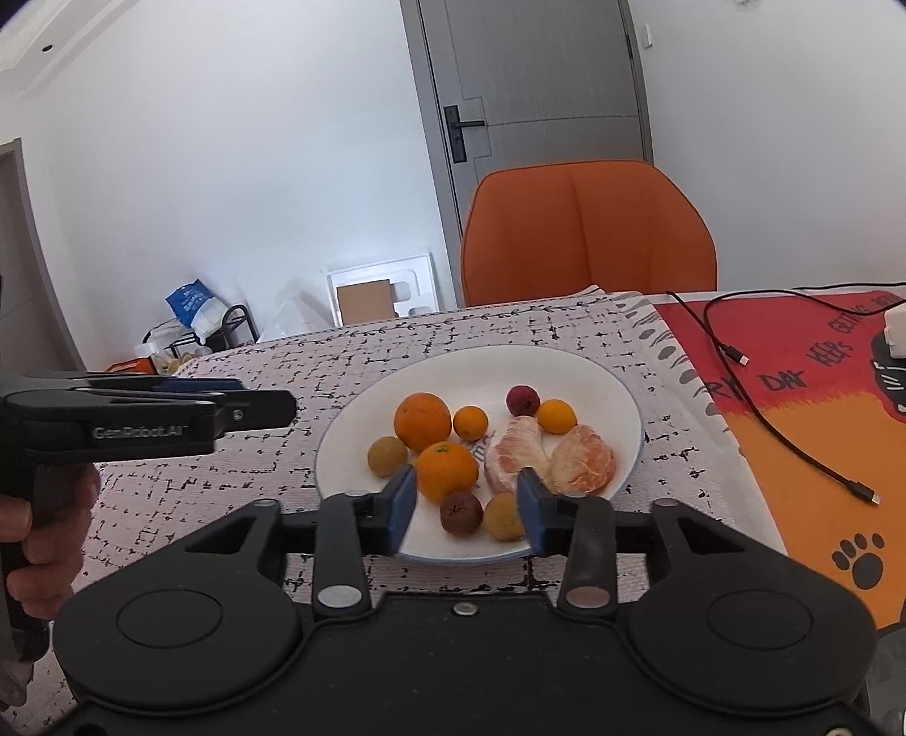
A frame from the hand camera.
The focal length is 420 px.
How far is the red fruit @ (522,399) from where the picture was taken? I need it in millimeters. Roughly 303mm from the viewpoint.
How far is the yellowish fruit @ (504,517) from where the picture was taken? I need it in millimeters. Roughly 209mm from the viewpoint.
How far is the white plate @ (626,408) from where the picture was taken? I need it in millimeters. Roughly 251mm from the viewpoint.
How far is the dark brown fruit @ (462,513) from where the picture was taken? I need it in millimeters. Roughly 218mm from the viewpoint.
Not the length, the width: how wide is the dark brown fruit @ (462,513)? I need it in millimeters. Approximately 24mm.
